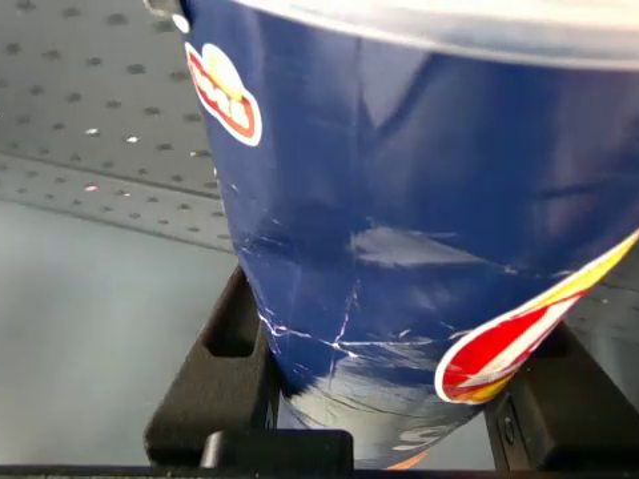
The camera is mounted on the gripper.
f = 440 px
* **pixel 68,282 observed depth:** 13.1 in
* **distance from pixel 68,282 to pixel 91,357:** 2.8 in
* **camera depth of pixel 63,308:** 12.6 in
